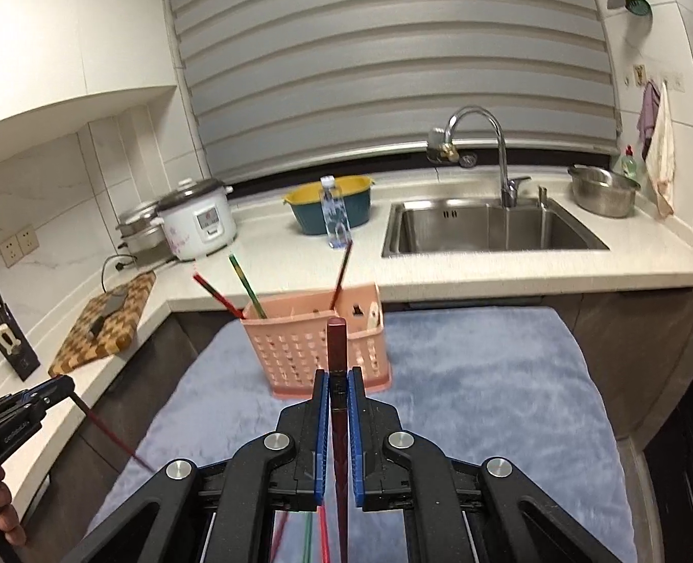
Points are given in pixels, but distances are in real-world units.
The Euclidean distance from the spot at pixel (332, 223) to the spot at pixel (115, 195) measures 0.979 metres.
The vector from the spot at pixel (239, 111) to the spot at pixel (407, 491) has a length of 1.302 metres.
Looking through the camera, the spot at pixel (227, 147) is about 1.145 metres away.
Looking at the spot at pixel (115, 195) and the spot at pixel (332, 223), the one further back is the spot at pixel (115, 195).
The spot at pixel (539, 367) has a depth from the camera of 0.396 metres.
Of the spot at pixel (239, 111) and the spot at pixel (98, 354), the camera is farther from the spot at pixel (239, 111).
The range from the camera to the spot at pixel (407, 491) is 0.058 metres.
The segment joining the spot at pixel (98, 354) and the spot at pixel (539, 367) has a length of 0.866 metres.
